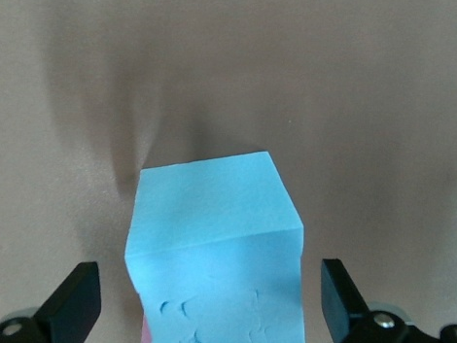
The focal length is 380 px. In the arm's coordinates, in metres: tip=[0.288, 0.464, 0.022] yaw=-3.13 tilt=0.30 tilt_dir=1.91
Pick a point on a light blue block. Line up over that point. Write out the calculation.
Light blue block: pixel (215, 247)
Spot straight below the gripper: (210, 266)
Offset right in the picture ≈ 0.000 m
Offset up in the picture ≈ 0.039 m
Picture right, in the arm's axes = (cos(yaw), sin(yaw)) = (cos(-3.13), sin(-3.13)) = (-1.000, -0.012)
Picture up, in the arm's axes = (-sin(yaw), cos(yaw)) = (0.012, -1.000)
Move = offset right * picture right + offset up * picture up = 0.000 * (-1.000, -0.012) + 0.039 * (0.012, -1.000) = (0.000, -0.039) m
Goal = tip + move = (0.288, 0.464) + (0.000, -0.039) = (0.288, 0.425) m
Distance to move = sqrt(0.000^2 + (-0.039)^2) = 0.039 m
Lined up before the move (within 0.02 m)? 0.039 >= 0.02, so no
